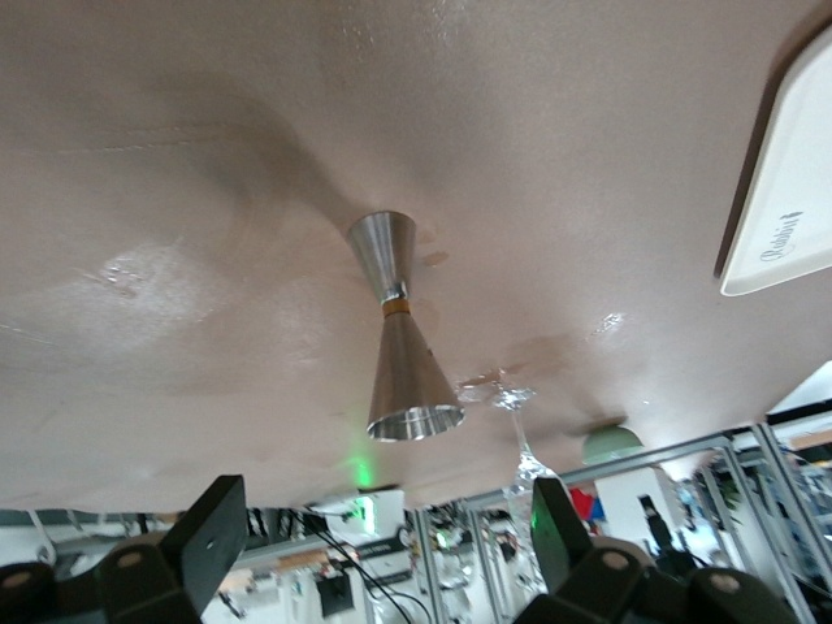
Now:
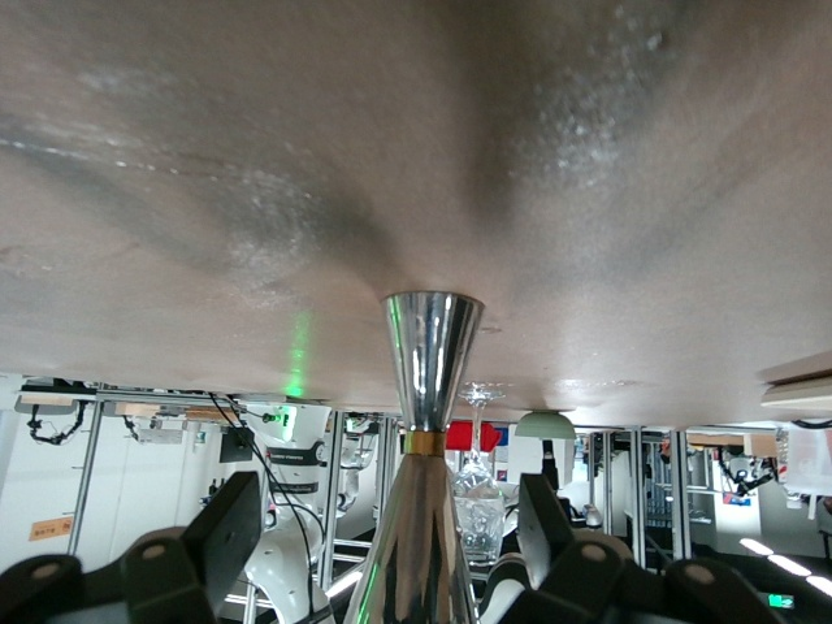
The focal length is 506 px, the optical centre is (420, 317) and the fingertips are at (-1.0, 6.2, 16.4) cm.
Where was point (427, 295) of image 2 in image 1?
[371, 218]
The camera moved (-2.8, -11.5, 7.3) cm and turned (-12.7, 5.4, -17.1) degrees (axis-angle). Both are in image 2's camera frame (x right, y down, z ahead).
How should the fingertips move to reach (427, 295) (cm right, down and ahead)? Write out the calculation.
Same point in image 1: (371, 218)
Lens distortion: small
With the camera's turn undone = (371, 218) rotated by (12.7, -5.4, 17.1) degrees = (369, 75)
Parallax in y = 75 - 295 = -220 px
Pixels from centre = 75 - 317 = -242 px
Depth = (focal length * move down - pixels from centre * move ahead) / parallax = (506 * (-11.5) - (-242) * 7.3) / (-220) = (-5819 - (-1766.6)) / (-220) = -4052.4 / (-220) = 18.4 cm
Right of the camera = (x - centre x) * depth / focal length = (427 - 420) * 18.4 / 506 = 0.3 cm
Down from the camera = (y - centre y) * depth / focal length = (295 - 317) * 18.4 / 506 = -0.8 cm
From the fingertips = (right, down, depth) - fingertips = (0.3, -0.8, 18.4) - (-1.0, 6.2, 16.4) = (1.3, -7.0, 2.0) cm
Would the fingertips close on that exact spot? no
